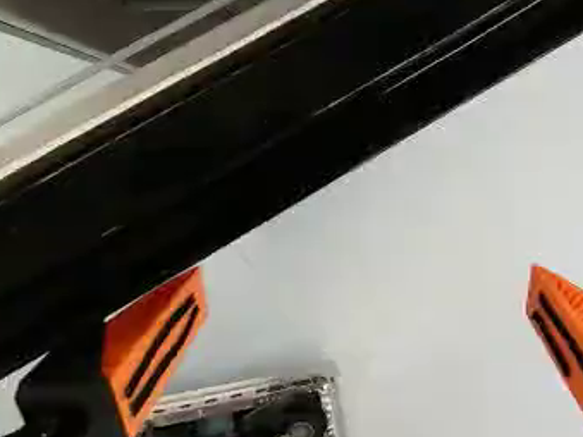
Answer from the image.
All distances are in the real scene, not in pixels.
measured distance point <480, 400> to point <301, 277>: 56.6 centimeters.
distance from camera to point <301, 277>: 93.2 centimeters.
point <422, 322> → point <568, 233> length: 43.1 centimeters.
